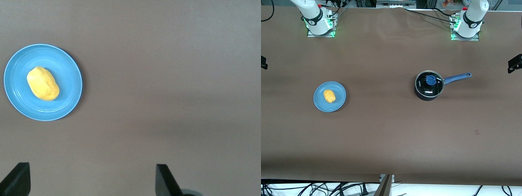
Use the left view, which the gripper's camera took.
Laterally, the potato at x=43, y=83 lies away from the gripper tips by 0.14 meters left.
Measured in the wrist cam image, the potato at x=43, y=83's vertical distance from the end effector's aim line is 0.03 meters up.
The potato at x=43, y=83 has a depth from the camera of 0.51 meters.
